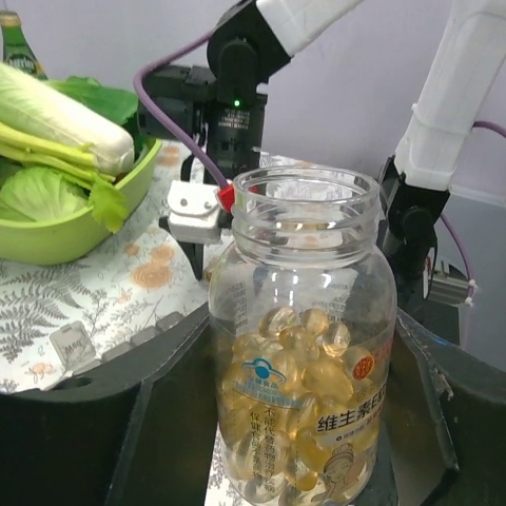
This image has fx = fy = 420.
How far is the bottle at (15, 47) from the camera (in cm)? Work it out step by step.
Physical size ≈ 3.6 cm
Edge pixels: (3, 53), (26, 43)
Apparent size = √((26 - 3)² + (53 - 43)²) = 25 px
Depth = focal length × physical size / apparent size = 420 × 3.6 / 25 = 60.5 cm
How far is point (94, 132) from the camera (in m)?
0.486
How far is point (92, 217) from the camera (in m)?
0.457
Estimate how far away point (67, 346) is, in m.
0.402
